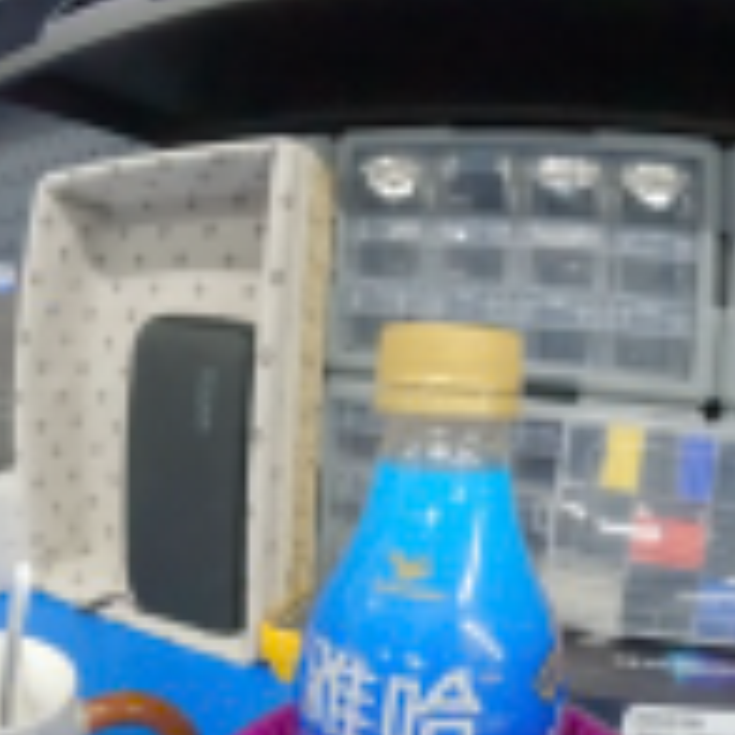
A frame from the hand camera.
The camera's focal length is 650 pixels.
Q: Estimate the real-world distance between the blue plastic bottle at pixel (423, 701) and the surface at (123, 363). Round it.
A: It comes to 50 cm.
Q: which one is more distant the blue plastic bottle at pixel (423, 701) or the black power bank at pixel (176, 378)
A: Farther: the black power bank
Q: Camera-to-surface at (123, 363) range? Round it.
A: The surface at (123, 363) sits about 54 cm away.
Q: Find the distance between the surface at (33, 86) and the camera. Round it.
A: Its depth is about 50 cm.
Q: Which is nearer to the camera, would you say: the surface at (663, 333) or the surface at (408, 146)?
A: Going with the surface at (663, 333).
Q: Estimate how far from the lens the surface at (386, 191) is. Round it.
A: Somewhere near 48 cm.
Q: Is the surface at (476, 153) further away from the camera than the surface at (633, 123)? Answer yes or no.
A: No.
